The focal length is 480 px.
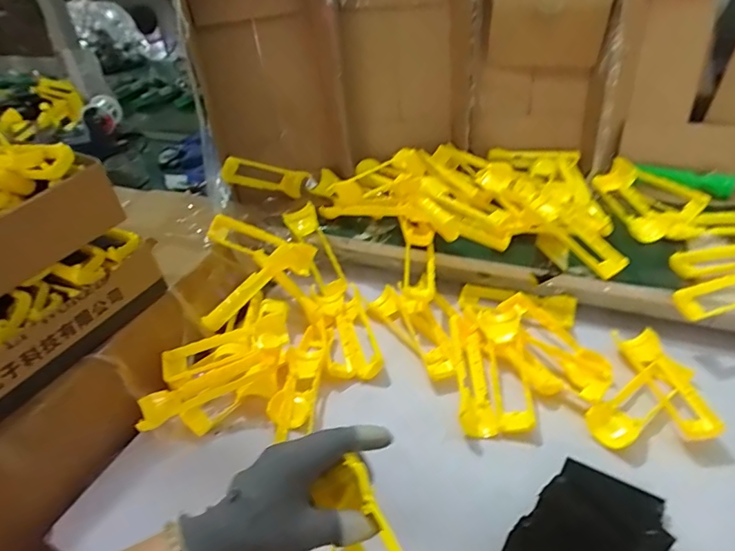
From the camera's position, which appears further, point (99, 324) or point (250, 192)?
point (250, 192)

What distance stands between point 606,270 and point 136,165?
0.92m

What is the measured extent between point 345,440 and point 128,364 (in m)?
0.38

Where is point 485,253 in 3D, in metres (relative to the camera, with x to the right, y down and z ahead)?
(0.185, -0.035, 0.754)

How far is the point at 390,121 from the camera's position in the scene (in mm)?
960

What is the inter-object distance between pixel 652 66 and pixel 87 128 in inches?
43.68

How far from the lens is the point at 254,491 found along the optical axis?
1.123 ft

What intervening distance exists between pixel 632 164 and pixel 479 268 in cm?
36.0

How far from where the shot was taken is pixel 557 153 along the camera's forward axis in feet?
2.94

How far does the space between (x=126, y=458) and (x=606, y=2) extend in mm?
1007

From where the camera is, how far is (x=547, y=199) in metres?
0.74

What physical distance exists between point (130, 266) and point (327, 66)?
51.0cm

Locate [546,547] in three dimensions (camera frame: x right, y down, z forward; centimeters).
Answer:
(16.4, 24.9, 43.9)

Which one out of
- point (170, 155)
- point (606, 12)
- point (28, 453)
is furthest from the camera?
point (170, 155)

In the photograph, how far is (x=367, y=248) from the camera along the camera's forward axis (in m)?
0.79

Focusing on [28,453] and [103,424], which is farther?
[103,424]

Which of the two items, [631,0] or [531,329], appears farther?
[631,0]

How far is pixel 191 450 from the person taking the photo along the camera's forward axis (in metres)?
0.58

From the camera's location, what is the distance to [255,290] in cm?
72.6

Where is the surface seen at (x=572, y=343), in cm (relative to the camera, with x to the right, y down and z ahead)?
(27.0, 9.0, 63.4)

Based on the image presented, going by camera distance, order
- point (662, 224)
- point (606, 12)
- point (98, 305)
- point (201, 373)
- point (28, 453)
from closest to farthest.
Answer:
point (28, 453)
point (98, 305)
point (201, 373)
point (662, 224)
point (606, 12)

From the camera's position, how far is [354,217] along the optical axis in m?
0.84

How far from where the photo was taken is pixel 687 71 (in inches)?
32.32
